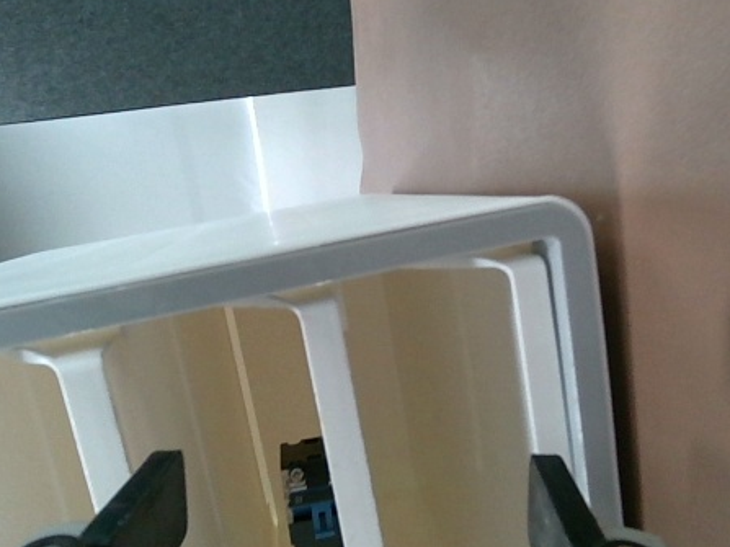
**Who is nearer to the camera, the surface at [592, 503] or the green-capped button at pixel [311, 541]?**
surface at [592, 503]

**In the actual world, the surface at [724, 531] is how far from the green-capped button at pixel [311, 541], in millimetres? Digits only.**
165

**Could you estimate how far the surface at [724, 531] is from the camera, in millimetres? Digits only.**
166

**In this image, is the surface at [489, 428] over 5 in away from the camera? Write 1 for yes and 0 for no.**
1

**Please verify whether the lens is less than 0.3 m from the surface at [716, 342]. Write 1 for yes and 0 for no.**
1

